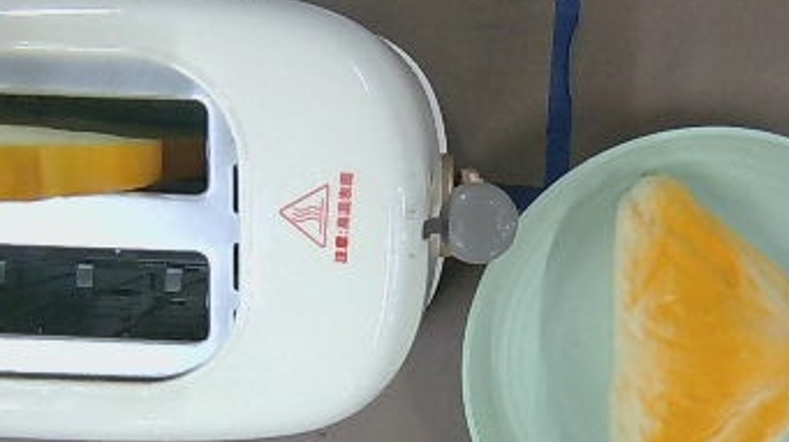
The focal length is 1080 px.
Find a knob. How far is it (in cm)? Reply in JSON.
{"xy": [482, 211], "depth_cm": 32.1}
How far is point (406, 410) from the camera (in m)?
0.47
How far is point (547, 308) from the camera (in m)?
0.46
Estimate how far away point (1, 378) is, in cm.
30.8
